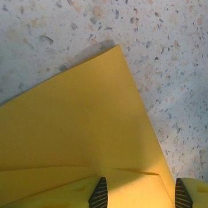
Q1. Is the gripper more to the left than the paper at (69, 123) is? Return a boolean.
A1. False

